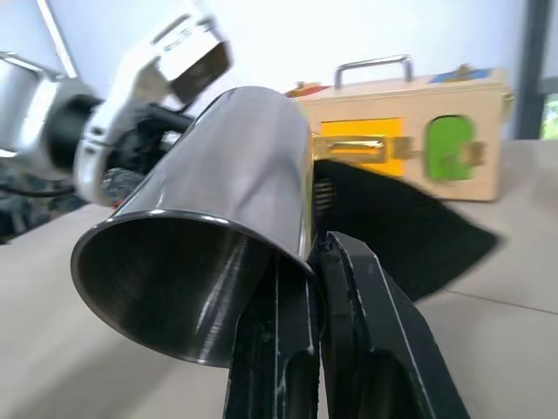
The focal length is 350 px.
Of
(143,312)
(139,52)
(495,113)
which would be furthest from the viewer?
(495,113)

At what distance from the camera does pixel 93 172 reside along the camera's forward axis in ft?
0.560

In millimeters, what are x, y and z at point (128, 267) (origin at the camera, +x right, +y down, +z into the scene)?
(-40, 16, 94)

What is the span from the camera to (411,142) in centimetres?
37.1

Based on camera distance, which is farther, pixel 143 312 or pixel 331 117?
pixel 331 117

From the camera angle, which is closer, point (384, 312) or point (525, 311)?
point (384, 312)

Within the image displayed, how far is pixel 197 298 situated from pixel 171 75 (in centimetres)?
11.6

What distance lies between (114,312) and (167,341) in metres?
0.020

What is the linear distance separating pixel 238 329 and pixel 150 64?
0.502 ft

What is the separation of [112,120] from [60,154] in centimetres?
4.3

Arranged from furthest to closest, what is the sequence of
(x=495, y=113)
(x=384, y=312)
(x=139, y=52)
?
(x=495, y=113) > (x=139, y=52) > (x=384, y=312)

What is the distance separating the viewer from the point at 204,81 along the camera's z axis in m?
0.188

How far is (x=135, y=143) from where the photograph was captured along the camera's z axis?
0.177 meters

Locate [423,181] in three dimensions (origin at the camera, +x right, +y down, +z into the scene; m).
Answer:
(0.166, -0.032, 0.383)

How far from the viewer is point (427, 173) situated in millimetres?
377

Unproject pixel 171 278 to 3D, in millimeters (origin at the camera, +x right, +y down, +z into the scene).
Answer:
(-34, 22, 110)

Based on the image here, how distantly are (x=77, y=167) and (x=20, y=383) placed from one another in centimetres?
19.7

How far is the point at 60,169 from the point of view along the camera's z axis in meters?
0.187

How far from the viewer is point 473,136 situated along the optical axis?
0.342 metres

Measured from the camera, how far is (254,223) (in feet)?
0.218

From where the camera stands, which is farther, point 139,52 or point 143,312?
point 139,52

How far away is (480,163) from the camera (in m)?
0.351

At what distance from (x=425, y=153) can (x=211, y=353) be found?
0.339 m
